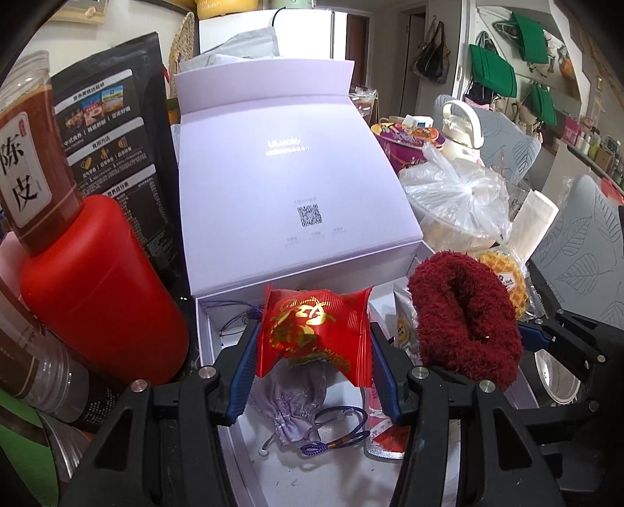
Tell me the distance from the camera to the red foil packet at x=312, y=332. (in cm)
9.1 centimetres
For the lilac pouch at x=293, y=394 and the open box at x=211, y=335, which is farther from the camera?
The open box
Quick one: depth of pixel x=465, y=340 (cm)?
9.6 centimetres
